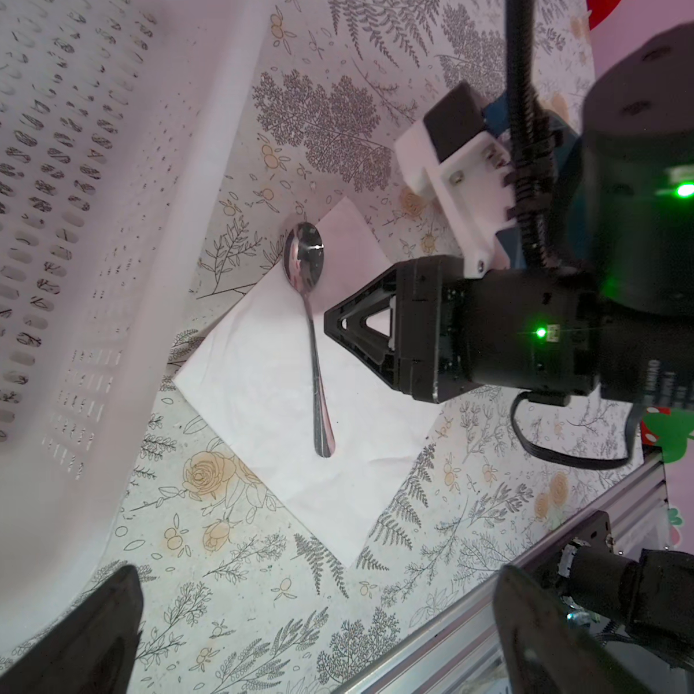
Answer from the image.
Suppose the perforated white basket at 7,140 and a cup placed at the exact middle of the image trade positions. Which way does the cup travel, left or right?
left

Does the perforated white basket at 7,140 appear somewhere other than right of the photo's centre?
yes

